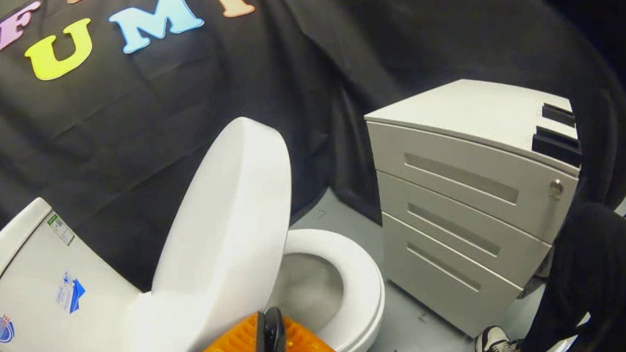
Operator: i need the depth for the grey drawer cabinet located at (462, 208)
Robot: 34.6 centimeters
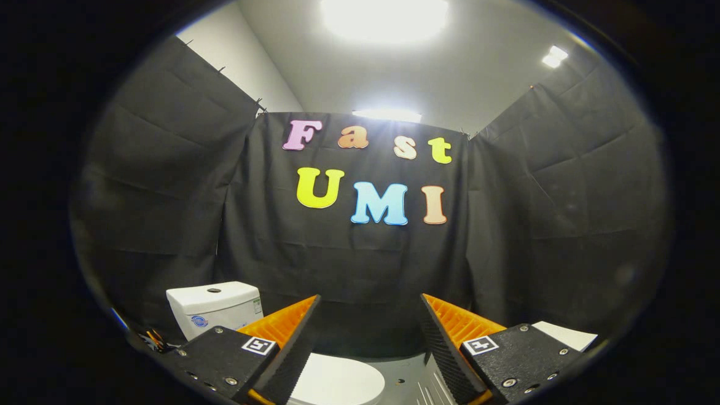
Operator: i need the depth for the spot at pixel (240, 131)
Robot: 136.3 centimeters
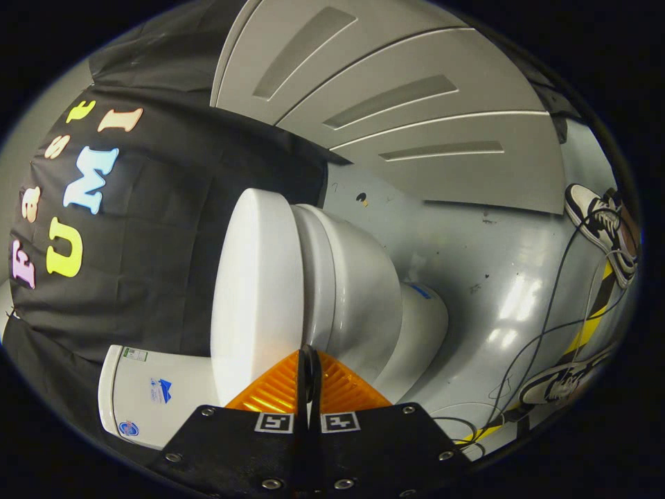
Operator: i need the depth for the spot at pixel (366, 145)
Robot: 30.8 centimeters
